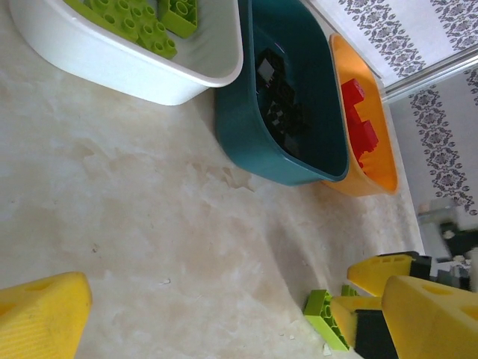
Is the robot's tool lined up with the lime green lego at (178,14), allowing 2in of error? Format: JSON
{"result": false}
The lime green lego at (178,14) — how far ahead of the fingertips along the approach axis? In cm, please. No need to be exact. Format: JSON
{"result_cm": 24}
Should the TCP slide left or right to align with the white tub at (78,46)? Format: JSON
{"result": "left"}
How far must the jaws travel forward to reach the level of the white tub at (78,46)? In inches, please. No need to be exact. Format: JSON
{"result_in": 5}
